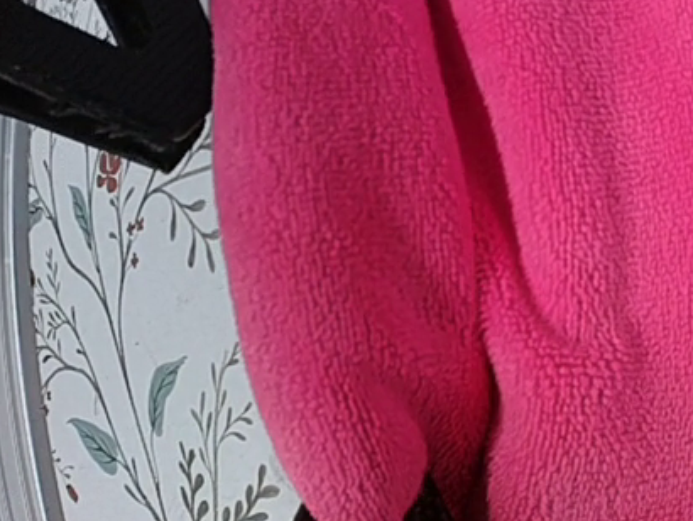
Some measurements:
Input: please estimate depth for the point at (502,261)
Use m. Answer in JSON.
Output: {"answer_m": 0.093}
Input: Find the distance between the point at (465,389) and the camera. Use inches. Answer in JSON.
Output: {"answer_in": 3.5}
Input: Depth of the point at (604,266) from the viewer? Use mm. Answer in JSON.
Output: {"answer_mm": 84}
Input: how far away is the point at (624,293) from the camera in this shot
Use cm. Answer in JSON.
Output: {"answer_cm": 8.4}
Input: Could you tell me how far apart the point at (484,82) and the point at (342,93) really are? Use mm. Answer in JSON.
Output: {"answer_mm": 27}
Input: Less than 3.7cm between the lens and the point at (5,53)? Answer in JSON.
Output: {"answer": false}
